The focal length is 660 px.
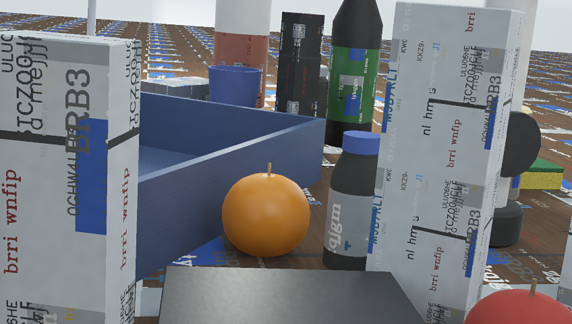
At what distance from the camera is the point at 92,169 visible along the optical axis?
273 mm

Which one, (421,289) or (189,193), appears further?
(189,193)

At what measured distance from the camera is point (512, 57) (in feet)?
1.382

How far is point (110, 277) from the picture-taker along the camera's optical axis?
28.9 cm

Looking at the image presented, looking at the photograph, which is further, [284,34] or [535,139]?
[284,34]

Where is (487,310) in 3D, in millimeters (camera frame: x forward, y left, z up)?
(351, -108, -79)

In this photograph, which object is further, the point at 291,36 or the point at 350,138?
the point at 291,36

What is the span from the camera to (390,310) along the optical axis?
387 millimetres

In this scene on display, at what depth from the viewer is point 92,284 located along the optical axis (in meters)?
0.285

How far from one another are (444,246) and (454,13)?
0.147 metres

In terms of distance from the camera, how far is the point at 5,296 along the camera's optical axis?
291 millimetres

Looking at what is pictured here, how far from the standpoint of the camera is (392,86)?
42.4cm

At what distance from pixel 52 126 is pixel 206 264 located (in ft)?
0.872

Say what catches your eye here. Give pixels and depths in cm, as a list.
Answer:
- bottle (351, 202): 50.8 cm
- box (299, 63): 83.8 cm

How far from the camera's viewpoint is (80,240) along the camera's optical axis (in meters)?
0.281

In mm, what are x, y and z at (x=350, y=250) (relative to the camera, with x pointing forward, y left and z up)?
(516, -51, -70)

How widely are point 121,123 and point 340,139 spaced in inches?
28.63

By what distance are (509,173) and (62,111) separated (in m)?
0.441
